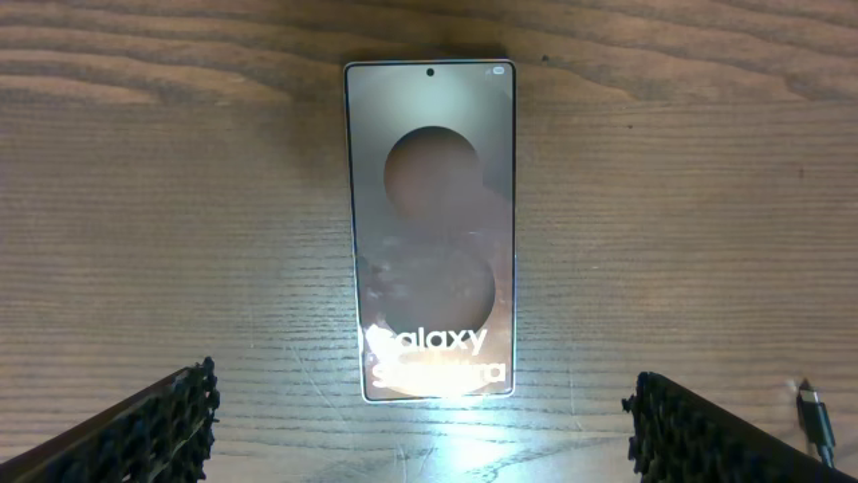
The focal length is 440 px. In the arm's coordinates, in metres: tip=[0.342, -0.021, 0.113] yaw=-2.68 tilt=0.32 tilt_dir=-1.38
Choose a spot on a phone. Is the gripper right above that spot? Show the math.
Phone: at (431, 109)
Where the gripper would land: (409, 277)
Gap right in the picture ≈ 0.009 m
Gap up in the picture ≈ 0.077 m
Picture right, in the arm's axes = (cos(yaw), sin(yaw)) = (cos(-2.68), sin(-2.68)) = (-0.895, -0.445)
Picture up, in the arm's axes = (-sin(yaw), cos(yaw)) = (0.445, -0.895)
Move = gap right * picture right + gap up * picture up = 0.009 * (-0.895, -0.445) + 0.077 * (0.445, -0.895) = (0.026, -0.073) m
Target = tip + move = (0.342, -0.021) + (0.026, -0.073) = (0.368, -0.094) m
Distance to move = sqrt(0.026^2 + (-0.073)^2) = 0.077 m
Lined up (within 0.02 m)? 0.077 >= 0.02, so no
